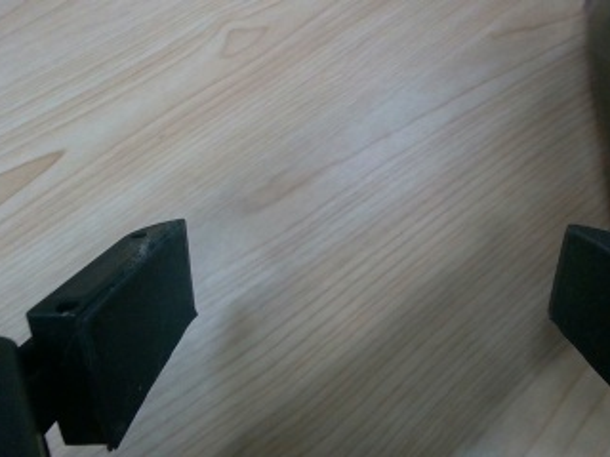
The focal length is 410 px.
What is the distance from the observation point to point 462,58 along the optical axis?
15.2 centimetres

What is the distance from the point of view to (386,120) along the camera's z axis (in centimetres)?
14.2

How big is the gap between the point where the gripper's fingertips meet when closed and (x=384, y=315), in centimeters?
2.1

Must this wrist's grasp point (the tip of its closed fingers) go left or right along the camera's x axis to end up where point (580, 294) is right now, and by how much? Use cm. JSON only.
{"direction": "right", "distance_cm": 4.0}

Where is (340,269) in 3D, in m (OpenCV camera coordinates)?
(0.011, 0.012, 0.124)

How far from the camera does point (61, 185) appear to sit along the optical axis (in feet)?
0.446

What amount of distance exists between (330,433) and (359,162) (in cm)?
8.2

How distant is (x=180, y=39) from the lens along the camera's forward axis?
156 mm

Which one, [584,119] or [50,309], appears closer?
[50,309]

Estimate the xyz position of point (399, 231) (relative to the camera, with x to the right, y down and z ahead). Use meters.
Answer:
(0.030, 0.001, 0.128)

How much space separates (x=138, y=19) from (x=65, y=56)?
2.9cm

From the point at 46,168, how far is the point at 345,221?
9.8 cm

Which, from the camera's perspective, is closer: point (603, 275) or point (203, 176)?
point (603, 275)

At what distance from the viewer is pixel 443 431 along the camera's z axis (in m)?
0.108

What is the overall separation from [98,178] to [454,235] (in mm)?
115

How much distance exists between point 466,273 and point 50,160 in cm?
13.7

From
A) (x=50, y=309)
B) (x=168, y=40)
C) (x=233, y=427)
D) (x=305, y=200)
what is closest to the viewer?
(x=50, y=309)

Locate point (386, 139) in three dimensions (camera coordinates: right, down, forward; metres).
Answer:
(0.028, -0.030, 0.140)

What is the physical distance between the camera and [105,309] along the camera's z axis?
68mm

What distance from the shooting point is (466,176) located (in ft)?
0.441

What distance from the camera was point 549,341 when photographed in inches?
4.54

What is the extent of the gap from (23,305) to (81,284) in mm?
69

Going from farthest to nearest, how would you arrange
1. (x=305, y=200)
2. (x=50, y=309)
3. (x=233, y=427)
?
(x=305, y=200) → (x=233, y=427) → (x=50, y=309)

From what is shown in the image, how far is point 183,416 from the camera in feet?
0.365

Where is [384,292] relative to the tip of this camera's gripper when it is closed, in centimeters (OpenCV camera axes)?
(0.6, 1.2, 1.0)

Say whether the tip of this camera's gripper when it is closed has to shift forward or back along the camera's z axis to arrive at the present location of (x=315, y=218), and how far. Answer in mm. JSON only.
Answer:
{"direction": "forward", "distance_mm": 19}

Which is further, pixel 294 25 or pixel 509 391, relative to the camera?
pixel 294 25
